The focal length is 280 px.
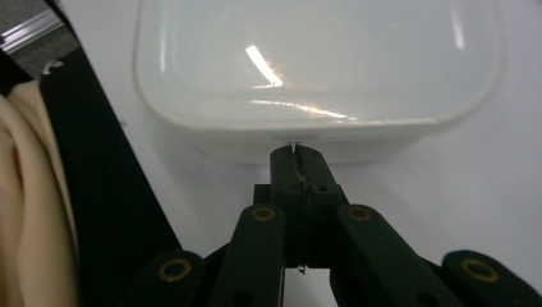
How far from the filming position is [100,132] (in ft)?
0.551

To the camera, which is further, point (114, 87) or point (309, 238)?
point (114, 87)

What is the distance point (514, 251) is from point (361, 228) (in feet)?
0.393

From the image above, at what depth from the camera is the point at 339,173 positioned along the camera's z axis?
0.146m

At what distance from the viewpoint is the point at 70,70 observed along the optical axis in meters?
0.183

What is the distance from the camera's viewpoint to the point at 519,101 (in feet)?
0.500

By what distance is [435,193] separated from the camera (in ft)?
0.464

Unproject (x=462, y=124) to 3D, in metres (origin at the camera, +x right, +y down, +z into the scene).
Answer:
(0.105, -0.016, 0.151)

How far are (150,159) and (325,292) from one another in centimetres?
11.8

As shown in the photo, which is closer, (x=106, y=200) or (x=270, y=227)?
(x=270, y=227)

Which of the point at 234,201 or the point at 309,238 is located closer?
the point at 309,238

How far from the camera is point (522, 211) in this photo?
13.6 centimetres

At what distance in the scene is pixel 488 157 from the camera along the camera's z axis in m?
0.145

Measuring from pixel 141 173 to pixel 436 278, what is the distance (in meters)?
0.152

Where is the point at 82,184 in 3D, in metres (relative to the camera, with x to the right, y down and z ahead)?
(-0.111, 0.019, 0.163)

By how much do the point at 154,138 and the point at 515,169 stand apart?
19.6cm

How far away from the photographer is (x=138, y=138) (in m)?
0.162
